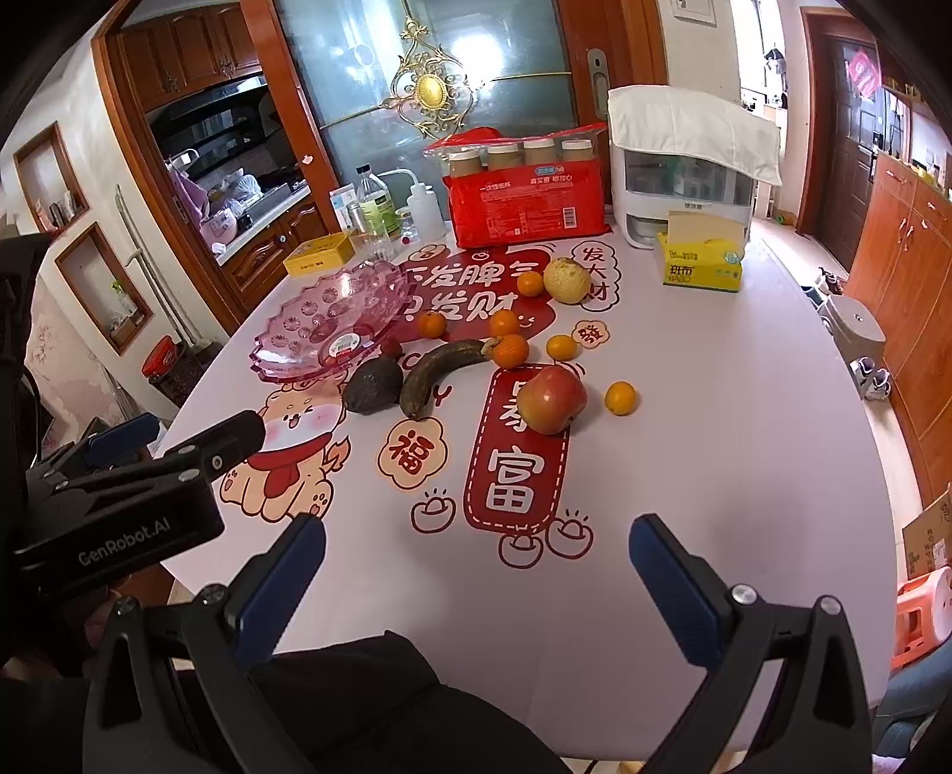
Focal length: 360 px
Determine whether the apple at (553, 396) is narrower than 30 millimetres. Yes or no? No
